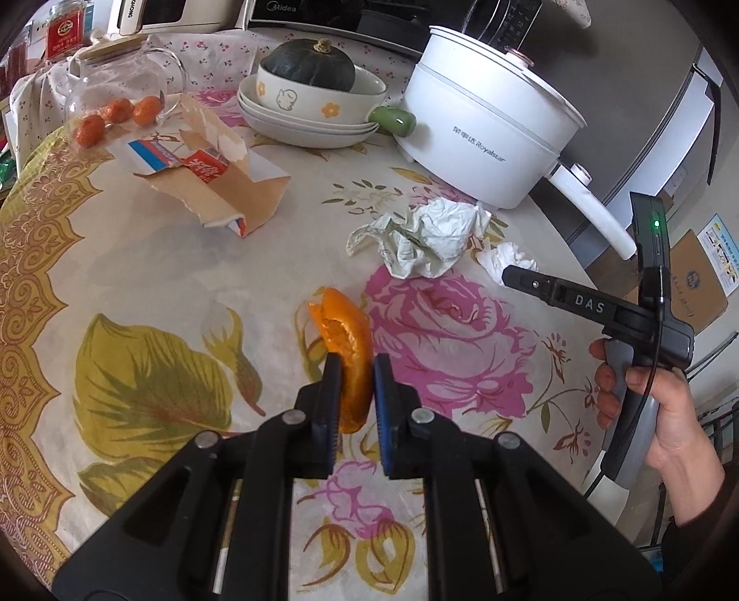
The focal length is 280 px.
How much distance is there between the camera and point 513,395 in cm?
18.0

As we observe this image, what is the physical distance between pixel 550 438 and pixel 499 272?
15.3 cm

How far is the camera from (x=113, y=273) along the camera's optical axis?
0.138 metres

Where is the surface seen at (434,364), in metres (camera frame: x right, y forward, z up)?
(0.050, 0.176, -0.048)

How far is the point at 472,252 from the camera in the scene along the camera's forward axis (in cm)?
26.1

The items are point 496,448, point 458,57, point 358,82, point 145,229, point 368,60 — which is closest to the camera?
point 496,448

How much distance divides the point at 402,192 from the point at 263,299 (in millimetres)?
188

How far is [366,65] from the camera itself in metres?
0.354

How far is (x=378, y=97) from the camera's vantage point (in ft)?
0.813

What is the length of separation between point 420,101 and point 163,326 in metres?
0.326

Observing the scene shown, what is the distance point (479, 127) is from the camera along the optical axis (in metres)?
0.238

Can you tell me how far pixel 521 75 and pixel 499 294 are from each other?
0.217 metres

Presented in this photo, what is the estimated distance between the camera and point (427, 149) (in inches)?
11.31

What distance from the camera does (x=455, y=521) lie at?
39 millimetres

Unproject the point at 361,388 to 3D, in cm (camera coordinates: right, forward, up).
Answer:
(0.2, 10.7, -3.8)

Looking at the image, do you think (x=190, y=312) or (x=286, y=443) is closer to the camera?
(x=286, y=443)

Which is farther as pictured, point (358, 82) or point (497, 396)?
point (358, 82)

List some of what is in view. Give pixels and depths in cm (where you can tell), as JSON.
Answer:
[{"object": "glass jar", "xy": [120, 79]}, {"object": "small white tissue wad", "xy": [506, 259], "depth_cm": 22.5}, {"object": "dark squash", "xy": [312, 70], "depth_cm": 21.1}, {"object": "torn cardboard carton", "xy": [217, 180], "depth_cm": 21.0}, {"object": "orange peel", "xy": [345, 340], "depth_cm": 12.0}, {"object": "crumpled greenish paper", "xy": [425, 241], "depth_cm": 18.3}]
